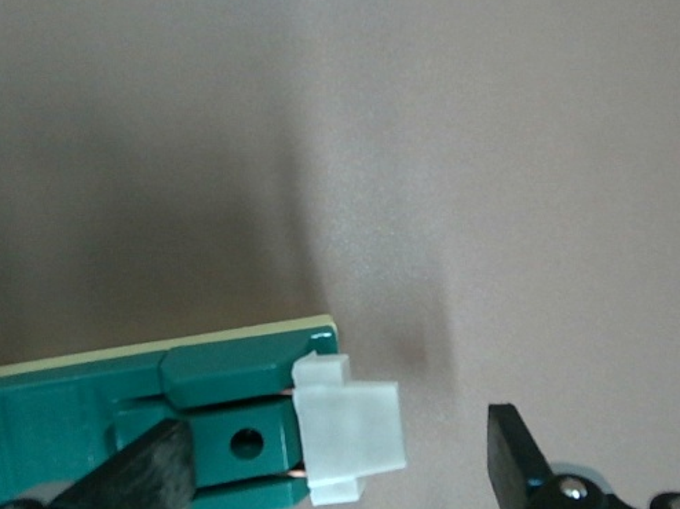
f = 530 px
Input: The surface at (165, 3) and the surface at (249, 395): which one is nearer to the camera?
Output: surface at (249, 395)
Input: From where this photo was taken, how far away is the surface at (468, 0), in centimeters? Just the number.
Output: 19
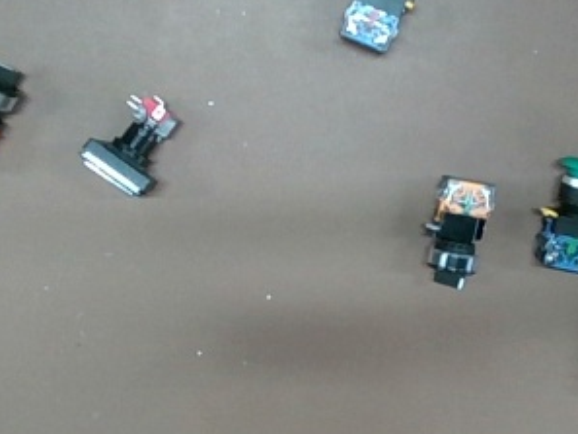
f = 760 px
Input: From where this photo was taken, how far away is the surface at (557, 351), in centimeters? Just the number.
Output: 55
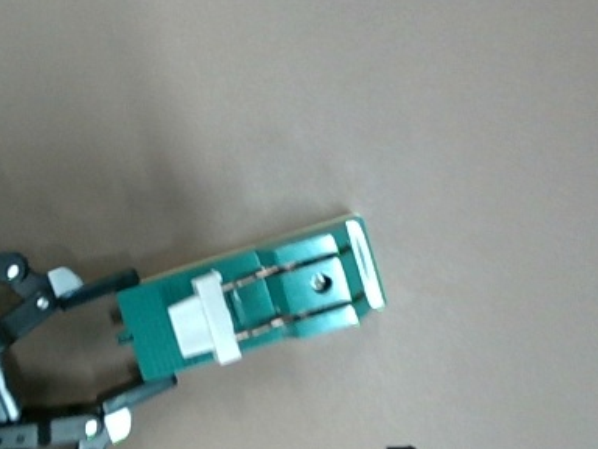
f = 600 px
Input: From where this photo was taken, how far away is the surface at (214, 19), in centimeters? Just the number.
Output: 30
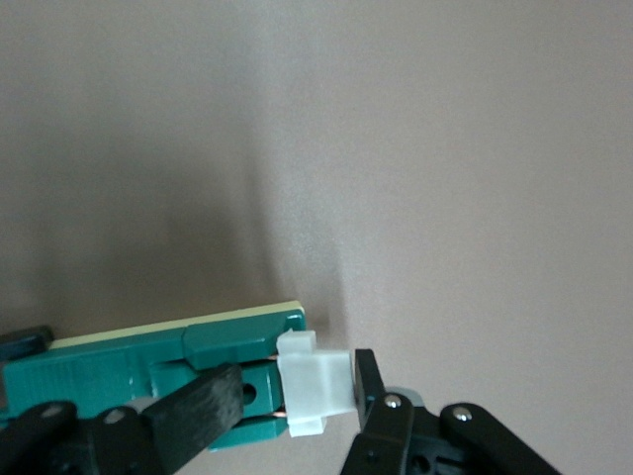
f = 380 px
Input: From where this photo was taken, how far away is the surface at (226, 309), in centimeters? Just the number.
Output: 19
